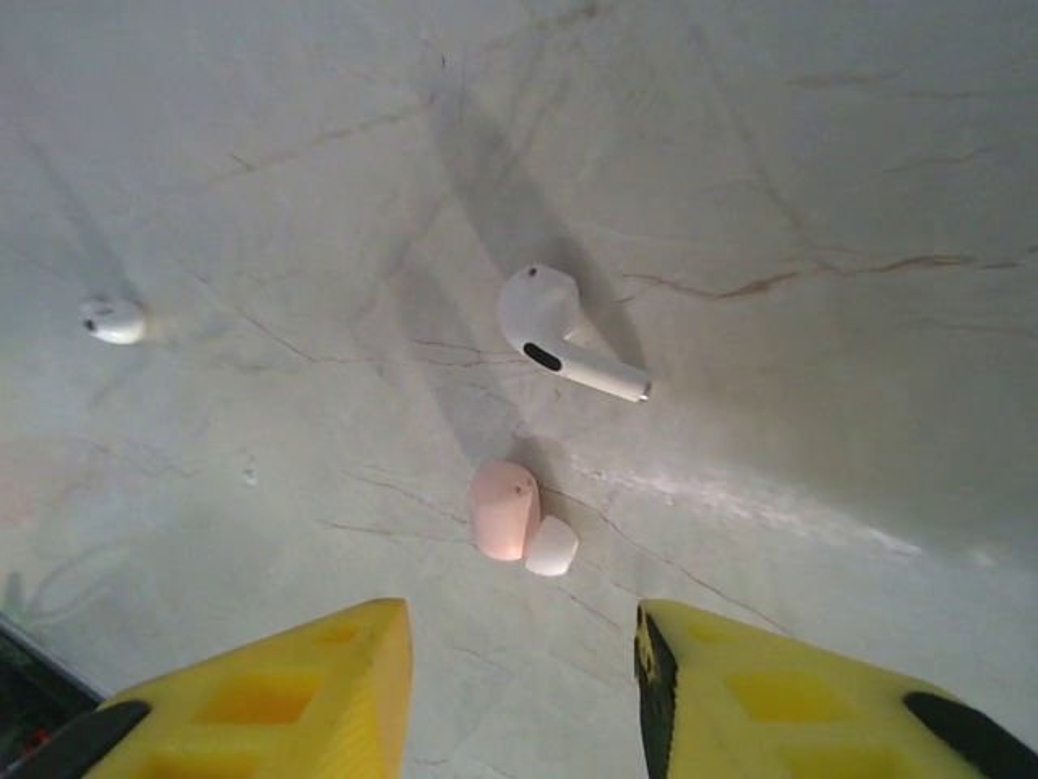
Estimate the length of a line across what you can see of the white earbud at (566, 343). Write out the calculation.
Real size ≈ 2.7 cm
Edges: (514, 276), (603, 391)
Size in the image = sqrt((603 - 514)^2 + (391 - 276)^2) = 145 px
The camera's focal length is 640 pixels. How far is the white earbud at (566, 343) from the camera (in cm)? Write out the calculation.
Depth = focal length * real size / size in the image = 640 * 2.7 / 145 = 11.9 cm
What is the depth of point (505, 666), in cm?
16.4
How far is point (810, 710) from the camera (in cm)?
6.9
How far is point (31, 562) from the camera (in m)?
0.329
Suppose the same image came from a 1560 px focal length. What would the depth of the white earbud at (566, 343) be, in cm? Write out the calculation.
Depth = focal length * real size / size in the image = 1560 * 2.7 / 145 = 29.0 cm
